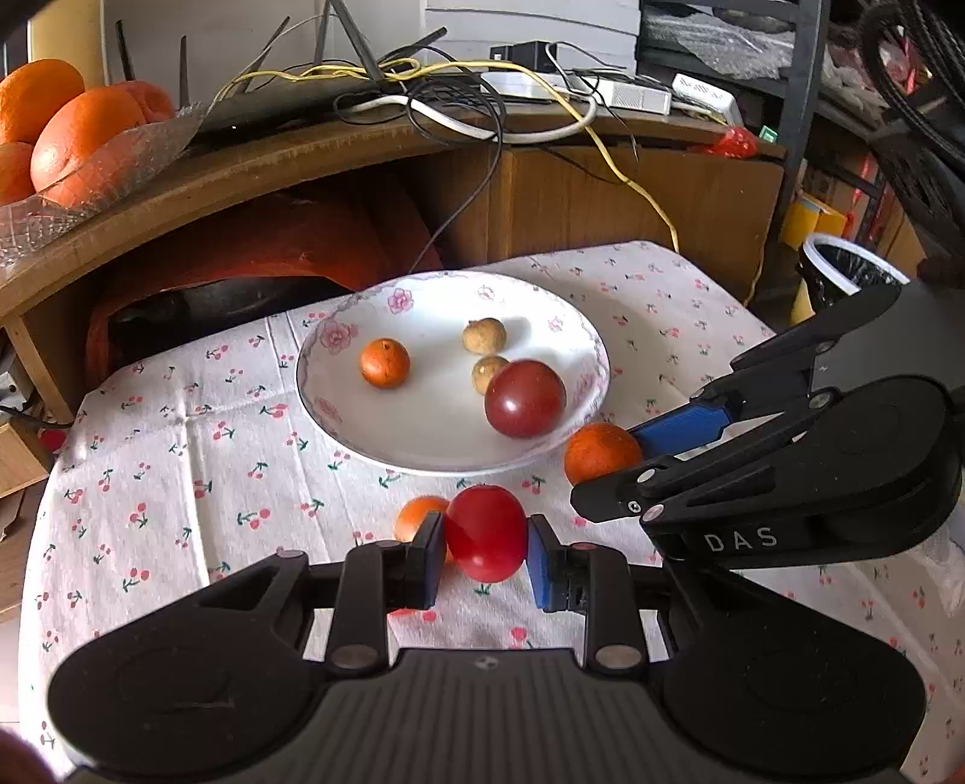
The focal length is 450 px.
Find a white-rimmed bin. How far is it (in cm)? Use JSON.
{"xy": [845, 265], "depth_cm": 54.0}
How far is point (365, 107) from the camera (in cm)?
30.9
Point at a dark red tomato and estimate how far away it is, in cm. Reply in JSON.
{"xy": [525, 397], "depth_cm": 22.0}
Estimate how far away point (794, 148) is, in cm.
43.7
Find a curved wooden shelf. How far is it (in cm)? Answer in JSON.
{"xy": [301, 162], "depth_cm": 23.4}
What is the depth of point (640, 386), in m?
0.29
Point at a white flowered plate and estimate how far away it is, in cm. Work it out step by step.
Location: (329, 410)
Opposite edges: (296, 379), (609, 366)
Size in pixels = √((609 - 296)² + (379 - 366)²) = 313 px
Real size ≈ 17.9 cm
Distance = focal length · real size / size in pixels = 450 · 17.9 / 313 = 25.7 cm
